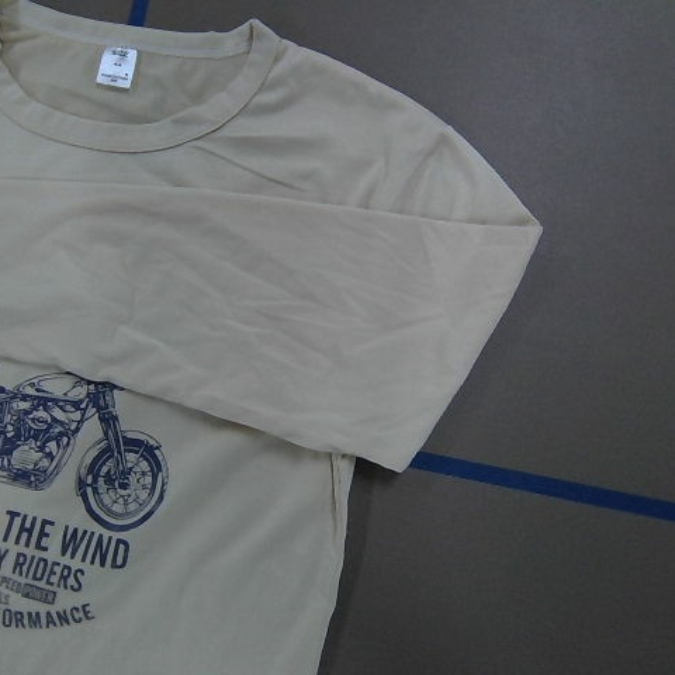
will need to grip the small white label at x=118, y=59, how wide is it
2 centimeters
